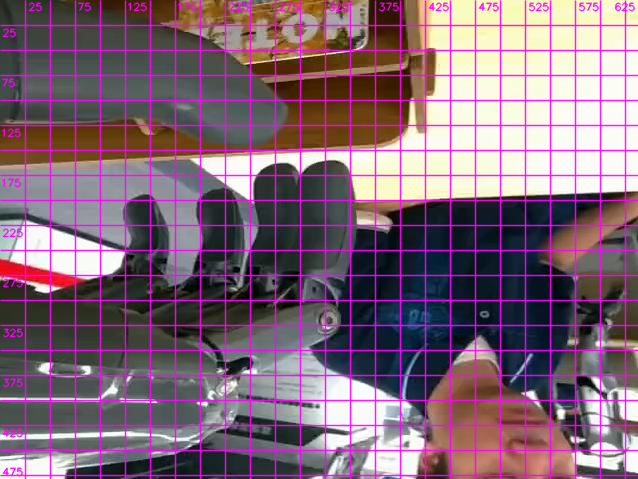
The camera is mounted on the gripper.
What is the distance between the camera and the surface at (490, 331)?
roughly 70.8 cm
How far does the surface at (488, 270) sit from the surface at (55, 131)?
roughly 68.5 cm
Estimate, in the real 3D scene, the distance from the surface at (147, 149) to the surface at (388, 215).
roughly 67.9 cm
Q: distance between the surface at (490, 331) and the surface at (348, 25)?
roughly 65.9 cm
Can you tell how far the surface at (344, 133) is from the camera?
roughly 20.4 cm
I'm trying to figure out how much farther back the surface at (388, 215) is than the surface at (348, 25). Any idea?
roughly 71.5 cm
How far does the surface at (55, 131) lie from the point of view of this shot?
roughly 22.4 cm
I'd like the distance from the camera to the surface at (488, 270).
roughly 74.7 cm
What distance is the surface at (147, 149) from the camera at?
roughly 21.6 cm
